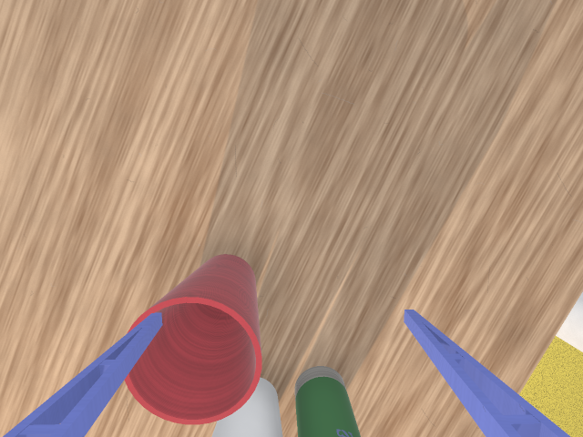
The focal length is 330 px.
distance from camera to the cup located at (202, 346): 223 mm
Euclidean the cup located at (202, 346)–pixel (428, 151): 223 mm
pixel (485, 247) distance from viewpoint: 279 mm
